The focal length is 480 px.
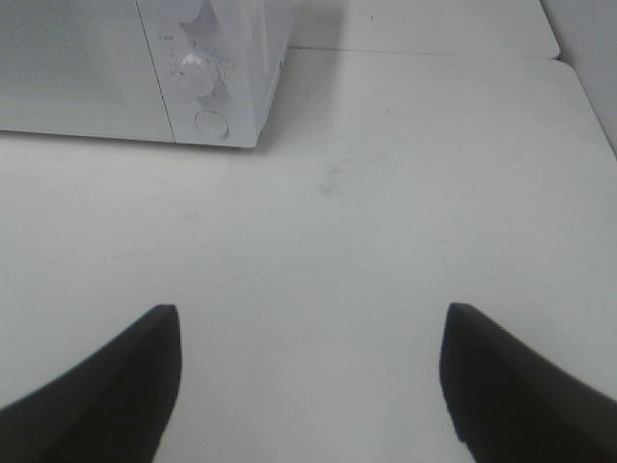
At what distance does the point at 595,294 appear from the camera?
412 millimetres

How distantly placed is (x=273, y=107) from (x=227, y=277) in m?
0.262

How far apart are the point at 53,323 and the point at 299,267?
0.211 meters

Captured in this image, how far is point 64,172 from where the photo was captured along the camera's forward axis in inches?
20.97

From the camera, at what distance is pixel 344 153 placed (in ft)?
1.784

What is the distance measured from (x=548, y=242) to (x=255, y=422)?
1.004 ft

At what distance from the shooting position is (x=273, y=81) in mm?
589

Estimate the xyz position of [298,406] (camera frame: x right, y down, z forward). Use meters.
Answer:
(-0.008, 0.141, 0.353)

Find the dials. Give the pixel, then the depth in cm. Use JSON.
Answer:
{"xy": [198, 72], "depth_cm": 45.1}

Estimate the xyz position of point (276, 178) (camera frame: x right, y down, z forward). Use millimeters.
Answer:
(-35, -37, 519)

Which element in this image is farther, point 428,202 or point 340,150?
point 340,150

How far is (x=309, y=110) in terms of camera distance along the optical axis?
1.974ft

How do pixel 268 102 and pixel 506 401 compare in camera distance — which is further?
pixel 268 102

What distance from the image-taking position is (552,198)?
489mm

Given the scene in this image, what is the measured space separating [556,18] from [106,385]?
0.825 metres

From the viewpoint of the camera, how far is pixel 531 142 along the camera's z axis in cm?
54.9

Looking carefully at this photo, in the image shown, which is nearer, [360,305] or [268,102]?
[360,305]

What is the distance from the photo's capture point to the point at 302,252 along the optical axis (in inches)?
17.70
